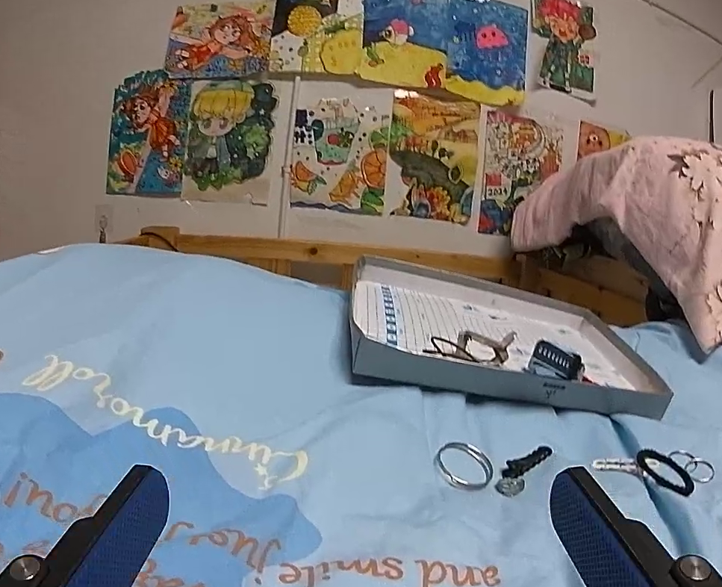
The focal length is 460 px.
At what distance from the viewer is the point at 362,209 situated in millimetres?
1277

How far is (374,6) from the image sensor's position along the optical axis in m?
1.158

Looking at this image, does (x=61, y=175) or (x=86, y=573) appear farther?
(x=61, y=175)

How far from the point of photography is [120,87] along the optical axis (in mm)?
1140

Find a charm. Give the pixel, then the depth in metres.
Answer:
(526, 462), 0.325 metres

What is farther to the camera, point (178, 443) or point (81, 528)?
point (178, 443)

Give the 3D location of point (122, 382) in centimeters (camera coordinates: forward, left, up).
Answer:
(26.9, 15.7, -5.5)

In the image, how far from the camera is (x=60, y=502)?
0.177 metres

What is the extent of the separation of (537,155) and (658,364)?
37.30 inches

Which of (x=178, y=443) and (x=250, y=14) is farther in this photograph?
(x=250, y=14)

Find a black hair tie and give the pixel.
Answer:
(664, 471)

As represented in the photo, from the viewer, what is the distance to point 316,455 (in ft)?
0.942

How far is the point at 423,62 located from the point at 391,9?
193 millimetres

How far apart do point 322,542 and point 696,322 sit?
0.577m

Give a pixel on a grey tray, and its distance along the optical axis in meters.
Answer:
(506, 384), 0.385 meters

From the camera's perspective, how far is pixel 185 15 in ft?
3.657

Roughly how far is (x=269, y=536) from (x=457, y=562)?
4.03 inches

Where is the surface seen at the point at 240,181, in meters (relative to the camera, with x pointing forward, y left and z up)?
(1.232, 0.335, 0.316)

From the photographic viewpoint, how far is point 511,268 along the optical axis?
4.285 ft

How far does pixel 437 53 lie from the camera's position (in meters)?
1.199
